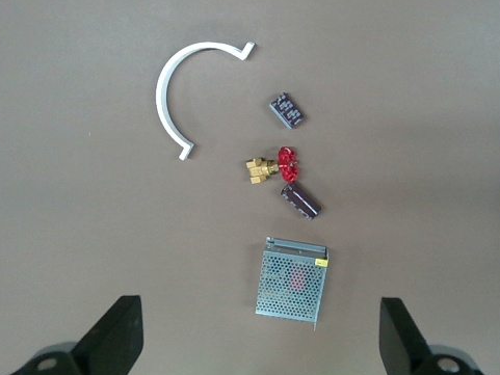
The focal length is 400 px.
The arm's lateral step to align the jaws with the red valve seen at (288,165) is 0.013 metres to the right.
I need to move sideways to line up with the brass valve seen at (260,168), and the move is 0.029 metres to the left.
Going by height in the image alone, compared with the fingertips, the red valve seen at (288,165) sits higher.
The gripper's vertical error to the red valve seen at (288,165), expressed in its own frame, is 0.028 metres up.
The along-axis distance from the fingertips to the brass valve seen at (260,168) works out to 0.438 metres.
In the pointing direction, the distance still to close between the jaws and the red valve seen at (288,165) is 0.418 metres.
